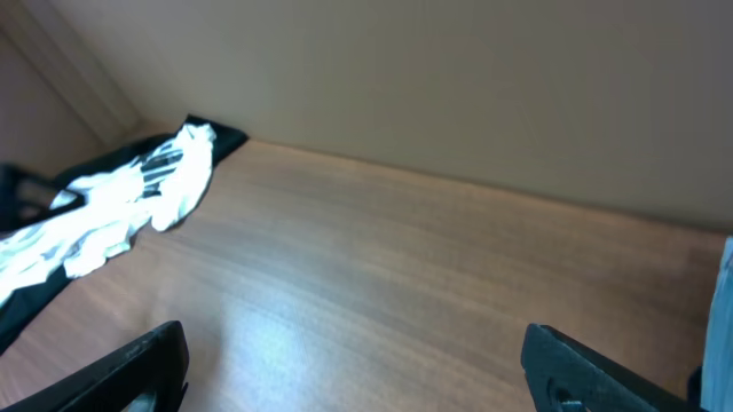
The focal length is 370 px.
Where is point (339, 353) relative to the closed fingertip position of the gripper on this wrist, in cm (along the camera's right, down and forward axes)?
(-2.5, 12.3, 30.0)

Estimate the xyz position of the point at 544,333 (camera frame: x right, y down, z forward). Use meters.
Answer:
(0.042, 0.030, 0.086)

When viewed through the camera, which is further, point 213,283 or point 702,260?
point 213,283

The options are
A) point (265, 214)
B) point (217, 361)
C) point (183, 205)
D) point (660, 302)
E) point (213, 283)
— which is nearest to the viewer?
point (660, 302)

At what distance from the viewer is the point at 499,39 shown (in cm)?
33.7

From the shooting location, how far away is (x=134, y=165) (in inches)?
28.34

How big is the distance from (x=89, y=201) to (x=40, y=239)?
0.314 feet

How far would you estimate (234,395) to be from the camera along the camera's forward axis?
1.280ft

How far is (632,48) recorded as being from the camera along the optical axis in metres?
0.291

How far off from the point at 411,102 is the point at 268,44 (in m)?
0.210

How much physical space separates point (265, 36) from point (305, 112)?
125 mm

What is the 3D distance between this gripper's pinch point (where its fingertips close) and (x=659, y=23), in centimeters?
32.7

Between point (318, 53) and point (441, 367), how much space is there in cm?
38.5

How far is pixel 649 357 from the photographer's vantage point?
0.323 m

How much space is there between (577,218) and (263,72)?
0.464 metres

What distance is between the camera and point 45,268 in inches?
23.23

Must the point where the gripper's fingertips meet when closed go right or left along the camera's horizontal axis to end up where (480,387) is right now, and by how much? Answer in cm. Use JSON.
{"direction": "right", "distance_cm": 10.8}

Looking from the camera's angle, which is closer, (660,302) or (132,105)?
(660,302)

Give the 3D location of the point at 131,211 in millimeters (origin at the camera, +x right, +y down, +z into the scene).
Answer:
(-397, 11, 631)

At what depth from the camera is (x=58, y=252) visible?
60.8 cm

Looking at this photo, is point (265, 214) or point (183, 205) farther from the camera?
point (183, 205)

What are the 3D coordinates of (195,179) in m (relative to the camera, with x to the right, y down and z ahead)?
(-0.298, -0.046, 0.658)

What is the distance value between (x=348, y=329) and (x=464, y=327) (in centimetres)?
12.4

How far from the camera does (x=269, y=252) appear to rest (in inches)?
20.33

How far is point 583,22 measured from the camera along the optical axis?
29.4 centimetres

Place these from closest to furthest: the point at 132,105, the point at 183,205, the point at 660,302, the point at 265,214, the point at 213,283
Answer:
the point at 660,302, the point at 213,283, the point at 265,214, the point at 183,205, the point at 132,105

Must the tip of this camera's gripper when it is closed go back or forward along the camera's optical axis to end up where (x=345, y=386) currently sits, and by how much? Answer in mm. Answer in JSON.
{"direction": "forward", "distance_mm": 275}
